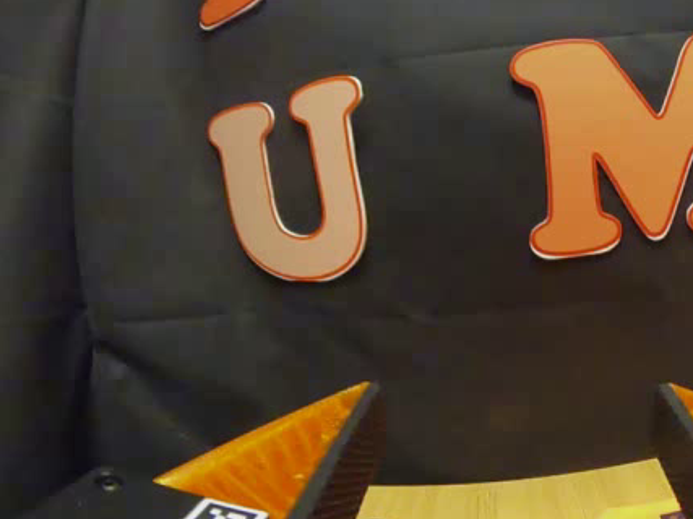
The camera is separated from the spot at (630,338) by 0.624 m.
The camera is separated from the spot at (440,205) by 0.676 m.
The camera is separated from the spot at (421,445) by 0.735 m.
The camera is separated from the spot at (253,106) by 0.754 m.
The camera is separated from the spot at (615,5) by 0.567 m.
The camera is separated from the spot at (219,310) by 0.809 m.
